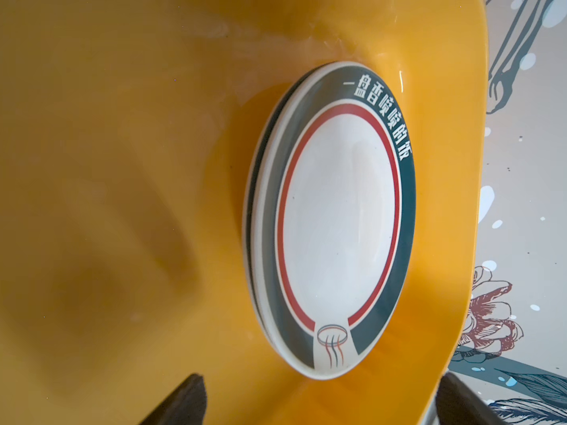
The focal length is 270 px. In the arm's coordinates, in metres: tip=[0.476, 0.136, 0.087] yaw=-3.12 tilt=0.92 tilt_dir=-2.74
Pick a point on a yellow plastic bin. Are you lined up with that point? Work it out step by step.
Yellow plastic bin: at (104, 105)
Where the gripper would land if lowered vertically: (216, 326)
Offset right in the image: about -0.036 m
Offset up in the image: about 0.091 m
Image right, in the arm's axes = (cos(yaw), sin(yaw)) = (cos(-3.12), sin(-3.12)) = (-1.000, -0.022)
Image up, in the arm's axes = (-sin(yaw), cos(yaw)) = (0.022, -1.000)
Move = offset right * image right + offset up * image up = -0.036 * (-1.000, -0.022) + 0.091 * (0.022, -1.000) = (0.038, -0.090) m
New position = tip + move = (0.476, 0.136) + (0.038, -0.090) = (0.514, 0.046) m
Distance to move = sqrt(0.038^2 + (-0.090)^2) = 0.098 m
Lined up (within 0.02 m)? 0.098 >= 0.02, so no
